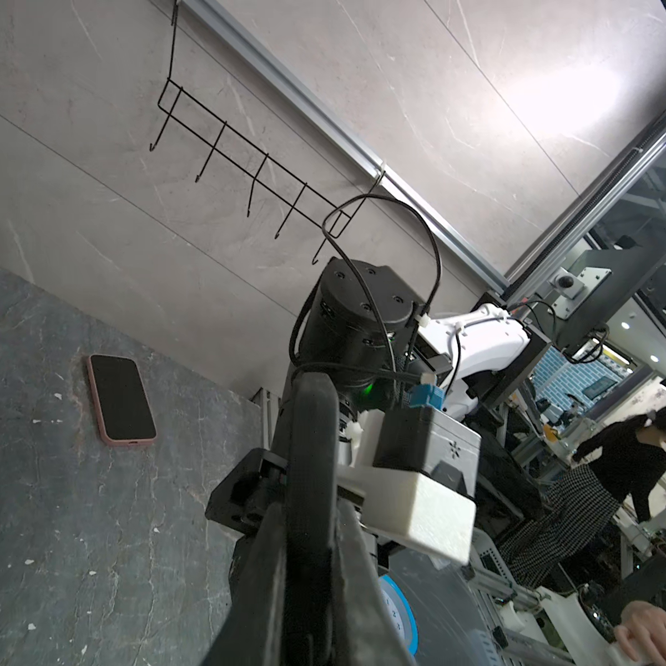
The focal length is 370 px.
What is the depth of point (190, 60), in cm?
55.3
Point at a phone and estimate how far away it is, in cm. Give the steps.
Position in the image: (123, 410)
Edges: (94, 404), (145, 394)
Span in pixels = √((145 − 94)² + (404 − 394)²) = 52 px
True span ≈ 7.2 cm
Distance = focal length × true span / span in pixels = 370 × 7.2 / 52 = 51.2 cm
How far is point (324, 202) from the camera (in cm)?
66.0
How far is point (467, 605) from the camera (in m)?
0.71
